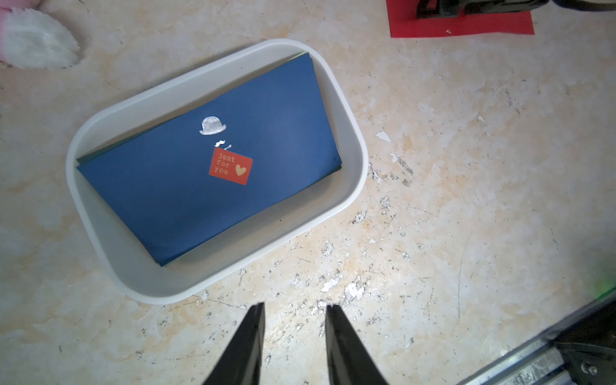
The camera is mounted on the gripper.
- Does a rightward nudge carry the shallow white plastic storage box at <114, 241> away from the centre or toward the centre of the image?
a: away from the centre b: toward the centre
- b
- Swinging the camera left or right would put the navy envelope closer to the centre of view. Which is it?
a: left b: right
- a
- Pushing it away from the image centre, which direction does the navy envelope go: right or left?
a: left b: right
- a
